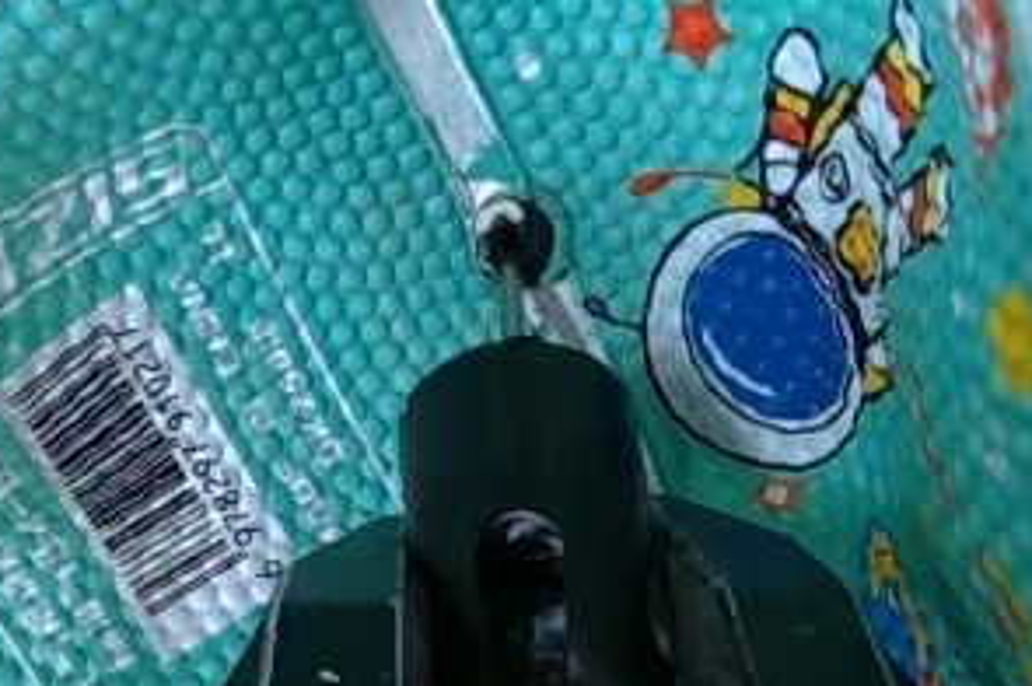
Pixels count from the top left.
the white barcode label span across: 0.014m
the white barcode label major axis length: 0.027m
the white barcode label depth from viewpoint: 0.108m
